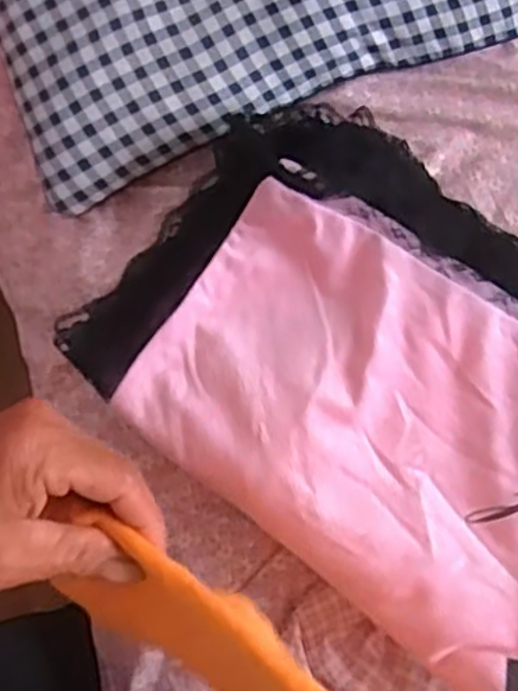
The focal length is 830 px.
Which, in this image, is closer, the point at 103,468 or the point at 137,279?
the point at 103,468

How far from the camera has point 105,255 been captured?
67.8cm

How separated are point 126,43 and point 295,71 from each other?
0.463ft

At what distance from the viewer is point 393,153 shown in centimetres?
62.7

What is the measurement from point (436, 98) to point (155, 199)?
25.5 cm

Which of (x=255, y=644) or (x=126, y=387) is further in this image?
(x=126, y=387)

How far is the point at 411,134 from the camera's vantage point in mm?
679

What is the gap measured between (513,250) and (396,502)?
211 millimetres

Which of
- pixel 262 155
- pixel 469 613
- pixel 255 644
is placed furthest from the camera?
pixel 262 155

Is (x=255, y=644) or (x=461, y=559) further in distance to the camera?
(x=461, y=559)

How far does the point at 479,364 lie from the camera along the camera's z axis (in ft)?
1.908

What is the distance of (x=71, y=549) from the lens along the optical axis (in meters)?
0.364

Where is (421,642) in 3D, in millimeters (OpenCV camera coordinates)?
(105, 187, 566)

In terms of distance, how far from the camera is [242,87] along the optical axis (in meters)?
0.656

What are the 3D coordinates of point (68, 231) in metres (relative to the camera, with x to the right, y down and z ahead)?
(-0.161, -0.097, 0.699)

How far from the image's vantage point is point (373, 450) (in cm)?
58.2

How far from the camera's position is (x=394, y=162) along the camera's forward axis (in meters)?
0.625

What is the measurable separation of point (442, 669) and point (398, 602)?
5.0cm

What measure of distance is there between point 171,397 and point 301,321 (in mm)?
106

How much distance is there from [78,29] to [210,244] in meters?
0.212

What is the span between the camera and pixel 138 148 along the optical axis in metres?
0.666

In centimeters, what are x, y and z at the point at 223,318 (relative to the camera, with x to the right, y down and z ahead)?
(-2.6, -2.1, 61.0)

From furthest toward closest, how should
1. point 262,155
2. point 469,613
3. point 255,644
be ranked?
point 262,155
point 469,613
point 255,644
